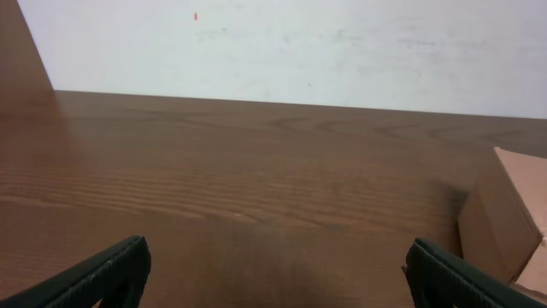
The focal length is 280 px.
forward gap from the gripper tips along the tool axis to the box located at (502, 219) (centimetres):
10.7
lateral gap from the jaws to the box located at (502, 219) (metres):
0.185 right
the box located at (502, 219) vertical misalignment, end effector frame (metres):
0.073 down
